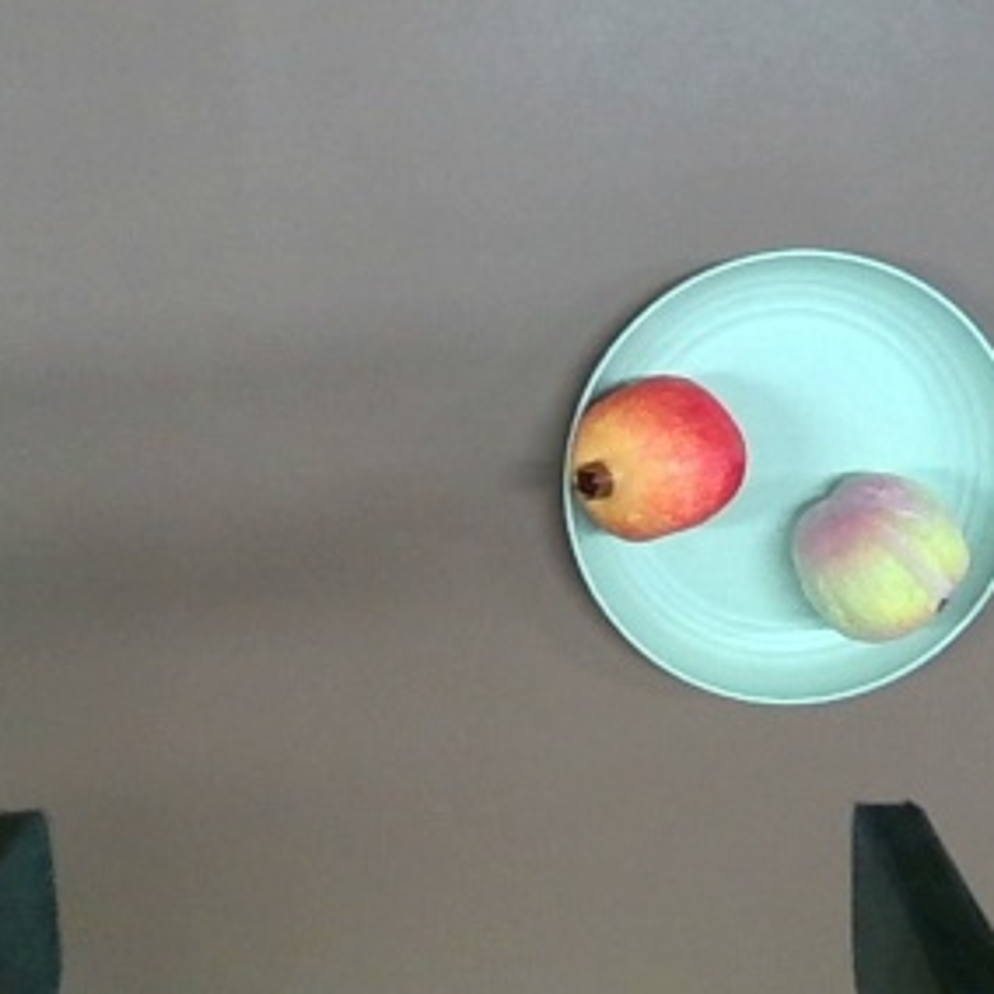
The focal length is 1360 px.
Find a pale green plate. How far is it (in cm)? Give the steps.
Position in the image: (852, 369)
Edges: (796, 250), (796, 701)
Apparent size = 701 − 250 = 451 px
Actual size ≈ 22.1 cm
Depth = focal length × actual size ÷ apparent size = 1360 × 22.1 ÷ 451 = 66.6 cm
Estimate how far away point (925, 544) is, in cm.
60.6
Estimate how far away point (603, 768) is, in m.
0.69
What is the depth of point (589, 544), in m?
0.66
